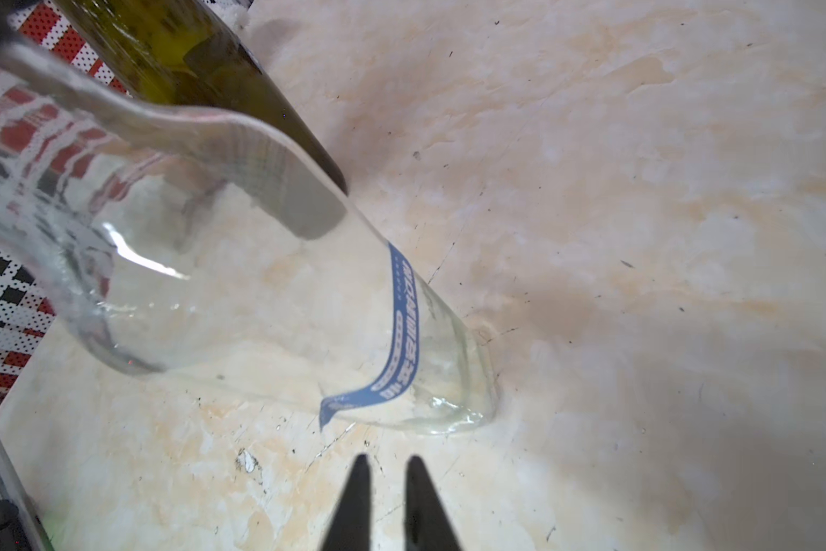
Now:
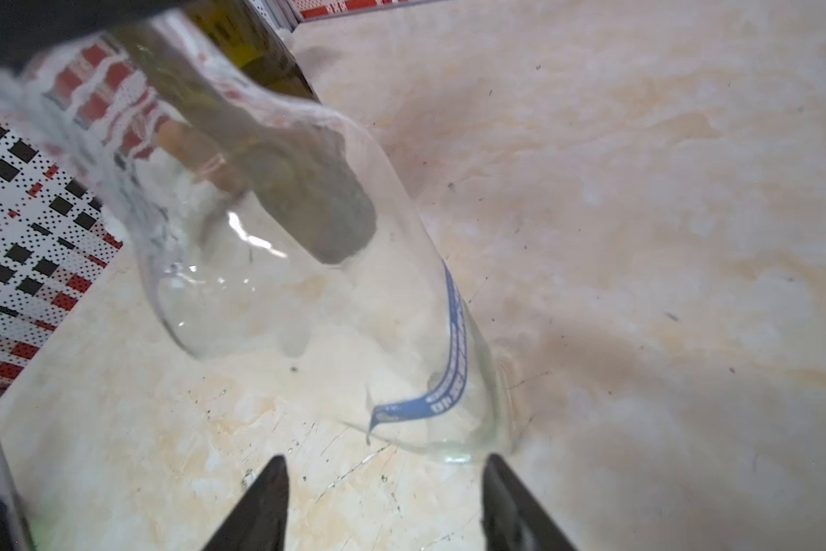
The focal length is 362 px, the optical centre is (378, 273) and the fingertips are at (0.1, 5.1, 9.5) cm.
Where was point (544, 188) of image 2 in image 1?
[506, 148]
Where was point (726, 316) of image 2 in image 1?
[676, 258]
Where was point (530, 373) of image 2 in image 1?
[497, 331]
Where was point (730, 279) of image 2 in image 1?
[680, 222]
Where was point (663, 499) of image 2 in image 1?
[618, 434]
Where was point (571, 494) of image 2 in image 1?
[536, 439]
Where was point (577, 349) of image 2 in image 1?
[540, 304]
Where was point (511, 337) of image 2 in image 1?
[478, 299]
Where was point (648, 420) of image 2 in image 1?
[605, 363]
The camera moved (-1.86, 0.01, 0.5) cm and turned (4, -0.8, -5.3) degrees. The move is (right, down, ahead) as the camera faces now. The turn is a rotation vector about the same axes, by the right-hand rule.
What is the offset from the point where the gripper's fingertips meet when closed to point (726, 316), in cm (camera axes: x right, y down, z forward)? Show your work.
In image 1: (676, 258)
Lens distortion: small
Corrected for the turn = (676, 258) rotated by (-4, 0.8, 5.3) degrees = (684, 311)
Parallax in x = 684 - 726 = -42 px
Pixels from centre = 684 - 378 = 306 px
Depth = (focal length * move right - pixels from centre * move ahead) / parallax = (362 * (-1.86) - 306 * 0.5) / (-42) = (-673.32 - 153) / (-42) = -826.32 / (-42) = 19.7 cm
Right of the camera ≈ 19.0 cm
Down from the camera ≈ 2.2 cm
From the fingertips = (right, down, depth) - fingertips = (19.0, 2.2, 19.7) - (0.1, 5.1, 9.5) = (18.9, -2.9, 10.2) cm
Between the fingers? no
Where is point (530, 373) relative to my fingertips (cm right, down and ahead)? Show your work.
In image 1: (497, 331)
Lens distortion: small
Corrected for the turn = (497, 331) rotated by (-4, 0.8, 5.3) degrees = (497, 369)
Parallax in x = 497 - 530 = -33 px
Pixels from centre = 497 - 378 = 119 px
Depth = (focal length * move right - pixels from centre * move ahead) / parallax = (362 * (-1.86) - 119 * 0.5) / (-33) = (-673.32 - 59.5) / (-33) = -732.82 / (-33) = 22.2 cm
Right of the camera ≈ 9.3 cm
Down from the camera ≈ 5.7 cm
From the fingertips = (right, down, depth) - fingertips = (9.3, 5.7, 22.2) - (0.1, 5.1, 9.5) = (9.2, 0.6, 12.7) cm
Between the fingers? no
